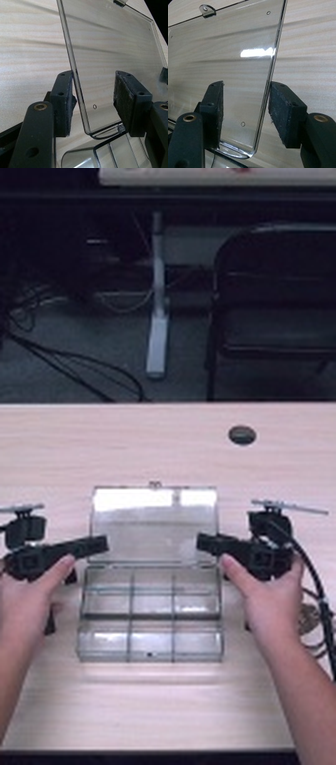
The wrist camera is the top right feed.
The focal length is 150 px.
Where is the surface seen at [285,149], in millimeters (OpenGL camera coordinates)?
(26, -53, -126)

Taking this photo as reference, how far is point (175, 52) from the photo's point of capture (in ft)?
0.99

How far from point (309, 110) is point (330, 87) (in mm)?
26

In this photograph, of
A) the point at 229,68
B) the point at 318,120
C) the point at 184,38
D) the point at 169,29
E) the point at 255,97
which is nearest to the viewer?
the point at 318,120

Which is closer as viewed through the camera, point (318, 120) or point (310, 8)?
point (318, 120)

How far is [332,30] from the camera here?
0.509 ft

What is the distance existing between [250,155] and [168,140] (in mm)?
91

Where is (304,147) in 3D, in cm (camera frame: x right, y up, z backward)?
(2.3, -2.9, -7.2)

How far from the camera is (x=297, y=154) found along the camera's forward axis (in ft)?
0.40

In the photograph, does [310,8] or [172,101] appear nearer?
[310,8]

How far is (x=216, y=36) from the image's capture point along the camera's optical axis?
250 millimetres

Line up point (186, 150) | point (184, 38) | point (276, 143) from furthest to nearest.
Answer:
1. point (184, 38)
2. point (276, 143)
3. point (186, 150)

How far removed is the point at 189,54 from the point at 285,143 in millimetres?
247

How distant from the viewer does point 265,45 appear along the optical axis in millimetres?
187

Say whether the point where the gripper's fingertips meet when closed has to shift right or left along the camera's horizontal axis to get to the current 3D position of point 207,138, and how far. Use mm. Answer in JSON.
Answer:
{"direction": "left", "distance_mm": 17}

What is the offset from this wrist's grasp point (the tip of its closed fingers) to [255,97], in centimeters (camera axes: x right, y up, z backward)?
(0.9, -0.8, -4.8)

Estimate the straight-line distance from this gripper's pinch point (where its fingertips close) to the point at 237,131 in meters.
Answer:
0.06

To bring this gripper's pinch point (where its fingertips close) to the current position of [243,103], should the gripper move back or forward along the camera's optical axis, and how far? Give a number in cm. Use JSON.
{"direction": "forward", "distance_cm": 5.2}

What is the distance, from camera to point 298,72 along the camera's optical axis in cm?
15.1

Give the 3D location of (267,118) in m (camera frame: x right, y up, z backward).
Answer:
(0.014, -0.032, -0.145)

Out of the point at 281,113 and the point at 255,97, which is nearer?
the point at 281,113

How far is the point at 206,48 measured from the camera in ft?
0.82

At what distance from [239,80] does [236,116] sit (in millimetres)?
44

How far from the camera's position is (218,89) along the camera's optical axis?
8.8 cm

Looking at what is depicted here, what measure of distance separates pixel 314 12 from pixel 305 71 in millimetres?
73

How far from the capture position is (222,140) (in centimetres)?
15.6

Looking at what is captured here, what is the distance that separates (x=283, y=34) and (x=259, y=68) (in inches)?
1.91
